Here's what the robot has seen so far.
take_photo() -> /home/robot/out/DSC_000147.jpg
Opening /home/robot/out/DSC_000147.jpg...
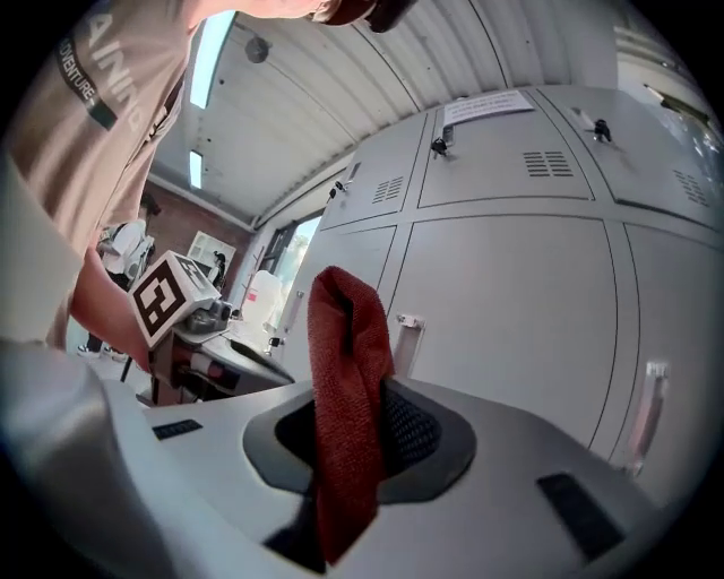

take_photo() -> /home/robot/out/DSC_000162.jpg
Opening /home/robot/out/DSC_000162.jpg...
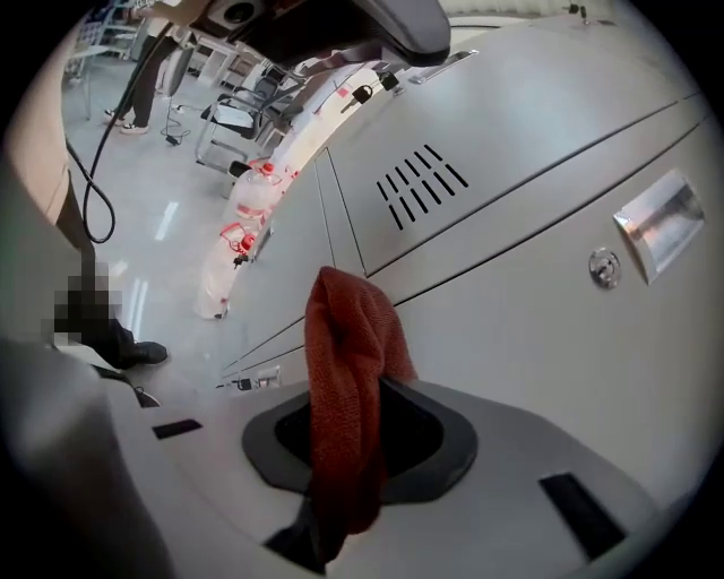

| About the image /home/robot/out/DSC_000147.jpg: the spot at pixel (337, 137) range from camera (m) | 1.52 |
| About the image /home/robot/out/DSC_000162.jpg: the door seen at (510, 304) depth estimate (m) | 0.08 |
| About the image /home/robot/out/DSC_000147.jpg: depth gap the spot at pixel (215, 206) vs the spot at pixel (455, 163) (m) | 2.96 |
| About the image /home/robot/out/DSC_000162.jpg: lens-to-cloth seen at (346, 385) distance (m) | 0.08 |
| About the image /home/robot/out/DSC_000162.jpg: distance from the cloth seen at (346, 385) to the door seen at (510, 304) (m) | 0.10 |
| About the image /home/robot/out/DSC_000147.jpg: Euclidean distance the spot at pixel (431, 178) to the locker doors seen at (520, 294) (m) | 0.25 |
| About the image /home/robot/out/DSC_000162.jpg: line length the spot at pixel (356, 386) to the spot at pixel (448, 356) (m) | 0.06 |
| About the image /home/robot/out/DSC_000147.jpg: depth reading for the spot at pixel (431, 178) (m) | 0.27 |
